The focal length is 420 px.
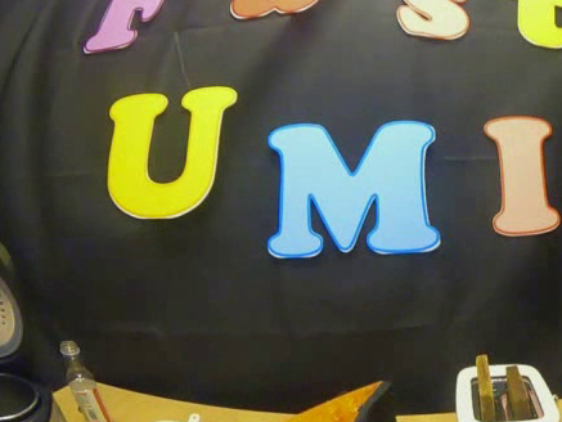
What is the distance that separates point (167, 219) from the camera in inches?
37.68

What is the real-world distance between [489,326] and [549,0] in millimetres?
1075

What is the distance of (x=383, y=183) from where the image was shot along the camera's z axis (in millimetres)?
890

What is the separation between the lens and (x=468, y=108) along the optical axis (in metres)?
0.89

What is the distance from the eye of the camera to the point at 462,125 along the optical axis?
2.895 ft

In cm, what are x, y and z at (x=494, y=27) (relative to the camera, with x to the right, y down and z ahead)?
(51.5, -57.7, 91.1)

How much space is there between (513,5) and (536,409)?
1151 millimetres

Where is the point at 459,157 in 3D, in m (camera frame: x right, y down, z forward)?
(0.402, -0.141, 0.873)

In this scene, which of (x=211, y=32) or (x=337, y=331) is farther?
(x=211, y=32)

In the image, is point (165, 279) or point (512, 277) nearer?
point (512, 277)

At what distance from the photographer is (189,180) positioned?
0.94 metres

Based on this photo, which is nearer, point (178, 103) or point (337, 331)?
point (337, 331)

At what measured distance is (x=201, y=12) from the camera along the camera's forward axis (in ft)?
3.40

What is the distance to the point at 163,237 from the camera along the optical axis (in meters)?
0.95

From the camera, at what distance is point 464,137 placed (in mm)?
876

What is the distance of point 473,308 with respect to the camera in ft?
2.72

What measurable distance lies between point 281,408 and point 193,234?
477 millimetres

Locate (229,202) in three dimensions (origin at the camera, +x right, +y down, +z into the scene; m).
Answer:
(-0.120, -0.020, 0.942)

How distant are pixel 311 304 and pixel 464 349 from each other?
1.196 feet

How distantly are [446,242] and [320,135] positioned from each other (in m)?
0.40

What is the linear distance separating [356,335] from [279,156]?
0.47 metres
